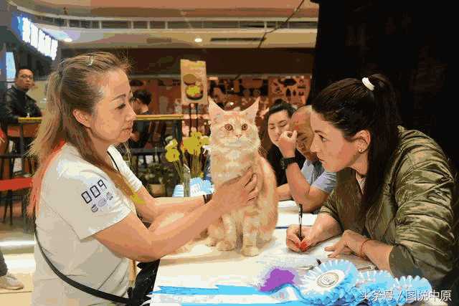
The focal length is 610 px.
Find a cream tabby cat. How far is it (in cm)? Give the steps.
Location: (233, 165)
Edge pixels: (233, 112), (250, 255)
Size in pixels = √((250 - 233)² + (255 - 112)²) = 144 px
Actual size ≈ 41.4 cm
Distance from the camera = focal length × actual size / size in pixels = 610 × 41.4 / 144 = 175.4 cm
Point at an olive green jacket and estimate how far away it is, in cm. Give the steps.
Location: (407, 208)
Edge pixels: (399, 127), (437, 284)
Size in pixels = √((437 - 399)² + (284 - 127)²) = 162 px
Actual size ≈ 40.5 cm
Distance from the camera = focal length × actual size / size in pixels = 610 × 40.5 / 162 = 152.5 cm
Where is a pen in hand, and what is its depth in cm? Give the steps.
Location: (300, 221)
Edge pixels: (300, 204), (300, 240)
Size in pixels = 240 - 204 = 36 px
Actual size ≈ 10.7 cm
Distance from the camera = focal length × actual size / size in pixels = 610 × 10.7 / 36 = 181.3 cm
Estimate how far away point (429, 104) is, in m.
2.304
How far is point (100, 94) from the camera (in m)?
1.611
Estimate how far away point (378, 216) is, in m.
1.636
